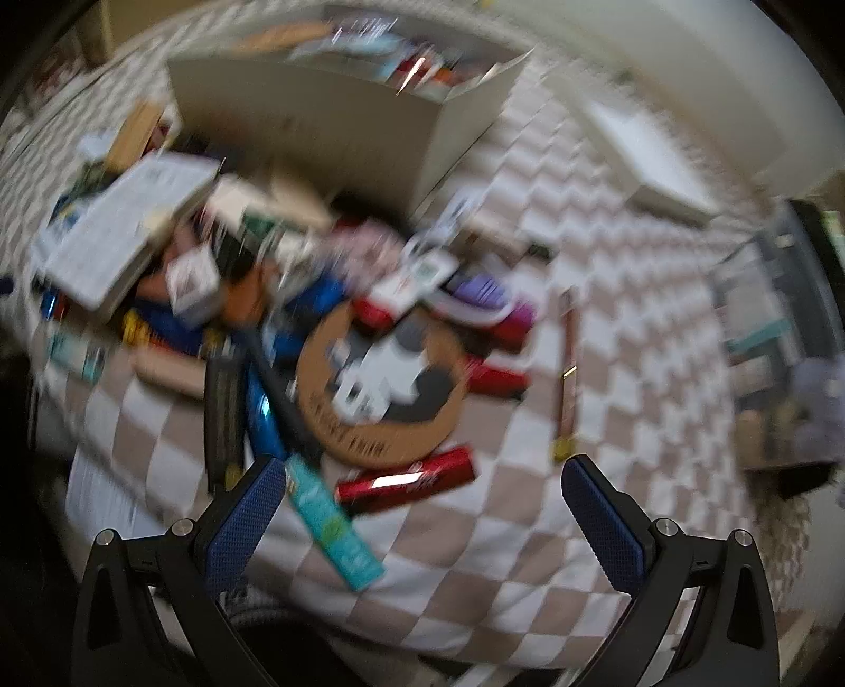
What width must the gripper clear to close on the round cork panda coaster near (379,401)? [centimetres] That'd be about 9 centimetres.
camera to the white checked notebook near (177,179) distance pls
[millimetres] Close to 177 millimetres.
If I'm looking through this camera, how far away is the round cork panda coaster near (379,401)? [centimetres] 17 centimetres or so.
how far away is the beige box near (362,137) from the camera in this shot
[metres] The beige box near (362,137) sits about 0.17 metres away.
